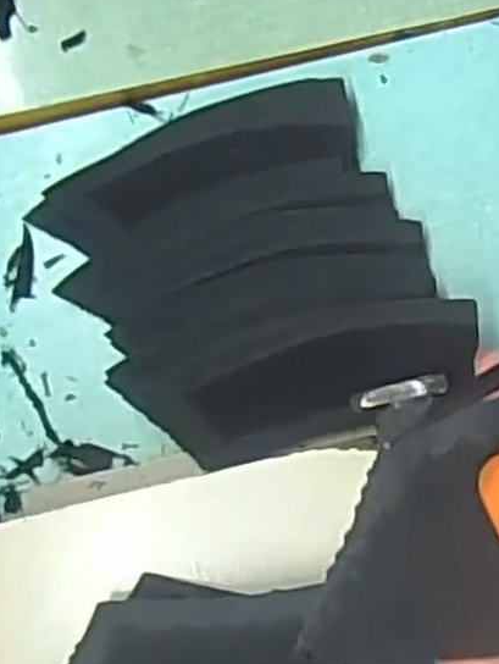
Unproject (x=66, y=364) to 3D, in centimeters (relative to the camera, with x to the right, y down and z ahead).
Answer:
(-9.6, 1.6, 48.7)

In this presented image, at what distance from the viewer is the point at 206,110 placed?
490 mm

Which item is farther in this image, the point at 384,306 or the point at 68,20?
the point at 68,20

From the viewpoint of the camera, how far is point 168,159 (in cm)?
47.8

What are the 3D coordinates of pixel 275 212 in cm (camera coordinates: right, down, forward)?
(1.4, -6.4, 47.7)

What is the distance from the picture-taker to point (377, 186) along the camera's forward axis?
47.2 cm

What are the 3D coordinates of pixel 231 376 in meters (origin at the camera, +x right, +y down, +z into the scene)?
(-0.009, 0.021, 0.450)

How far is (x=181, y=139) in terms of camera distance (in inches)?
18.98

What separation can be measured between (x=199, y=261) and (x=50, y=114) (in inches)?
4.69

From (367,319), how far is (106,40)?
0.211 meters

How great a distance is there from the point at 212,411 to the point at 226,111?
0.532ft

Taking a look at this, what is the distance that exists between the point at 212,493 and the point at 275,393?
0.124 m

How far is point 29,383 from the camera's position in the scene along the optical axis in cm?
48.9

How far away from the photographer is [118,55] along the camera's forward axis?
0.493 metres

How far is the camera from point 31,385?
0.489 m

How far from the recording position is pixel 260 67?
49.2 centimetres

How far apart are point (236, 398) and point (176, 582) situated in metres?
0.136

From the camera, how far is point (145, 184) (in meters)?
0.481

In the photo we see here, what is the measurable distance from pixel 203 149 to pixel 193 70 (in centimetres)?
5.0
